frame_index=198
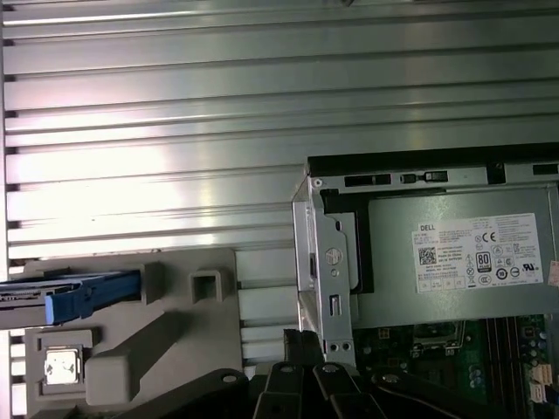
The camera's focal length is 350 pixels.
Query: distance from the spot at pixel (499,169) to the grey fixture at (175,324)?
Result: ~30.6 centimetres
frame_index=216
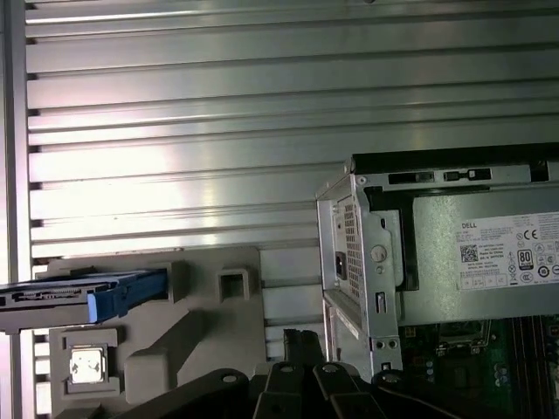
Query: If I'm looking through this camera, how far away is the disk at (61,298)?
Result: ~20.3 centimetres
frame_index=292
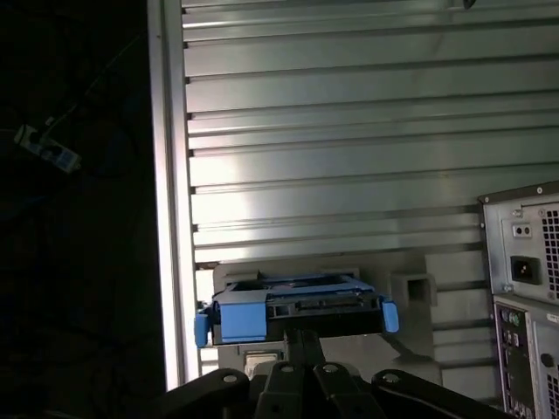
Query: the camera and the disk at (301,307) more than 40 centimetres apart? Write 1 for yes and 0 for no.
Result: 0
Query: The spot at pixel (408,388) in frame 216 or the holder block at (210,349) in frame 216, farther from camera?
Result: the holder block at (210,349) in frame 216
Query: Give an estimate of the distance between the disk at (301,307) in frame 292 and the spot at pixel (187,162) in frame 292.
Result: ~22.2 centimetres
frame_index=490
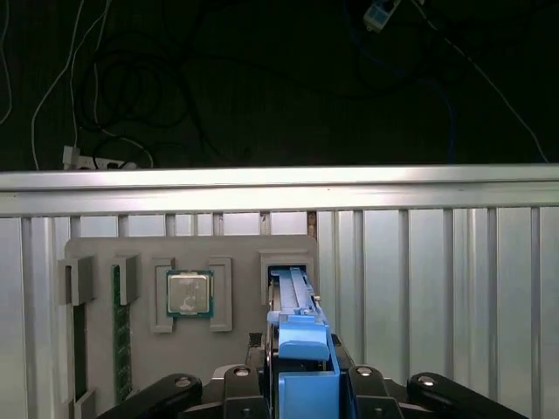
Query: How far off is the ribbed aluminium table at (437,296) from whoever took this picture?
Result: ~29.9 centimetres
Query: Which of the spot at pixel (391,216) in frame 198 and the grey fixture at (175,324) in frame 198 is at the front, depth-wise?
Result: the spot at pixel (391,216) in frame 198
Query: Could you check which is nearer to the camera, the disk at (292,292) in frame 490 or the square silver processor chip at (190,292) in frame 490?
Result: the disk
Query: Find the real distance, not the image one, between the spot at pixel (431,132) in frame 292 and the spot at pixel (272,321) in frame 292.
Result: ~27.7 centimetres
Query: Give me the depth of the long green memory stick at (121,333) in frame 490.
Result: ~26.5 centimetres
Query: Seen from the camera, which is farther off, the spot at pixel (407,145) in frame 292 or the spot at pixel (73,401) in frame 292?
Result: the spot at pixel (73,401) in frame 292
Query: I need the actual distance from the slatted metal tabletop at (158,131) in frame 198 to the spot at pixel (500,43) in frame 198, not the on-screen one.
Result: ~38.6 centimetres
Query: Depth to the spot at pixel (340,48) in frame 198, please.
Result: ~37.4 centimetres
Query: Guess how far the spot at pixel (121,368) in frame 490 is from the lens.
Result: ~26.5 centimetres
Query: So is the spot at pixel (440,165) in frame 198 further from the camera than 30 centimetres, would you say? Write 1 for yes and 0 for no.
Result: 0
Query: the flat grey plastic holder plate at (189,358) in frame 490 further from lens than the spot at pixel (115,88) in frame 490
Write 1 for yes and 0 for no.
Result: 0
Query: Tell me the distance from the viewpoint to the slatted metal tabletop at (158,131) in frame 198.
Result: ~36.6 centimetres
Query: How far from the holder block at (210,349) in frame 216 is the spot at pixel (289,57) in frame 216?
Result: ~31.8 centimetres
